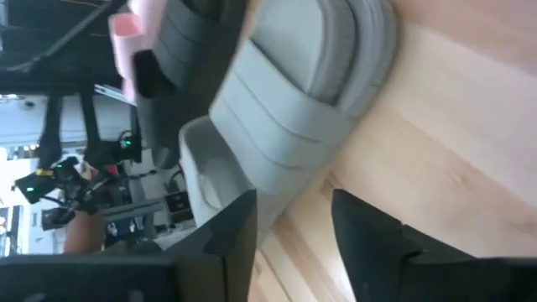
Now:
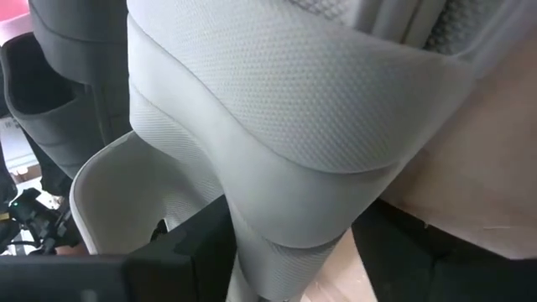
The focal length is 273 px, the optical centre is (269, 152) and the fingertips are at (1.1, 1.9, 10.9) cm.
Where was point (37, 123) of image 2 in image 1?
[146, 103]
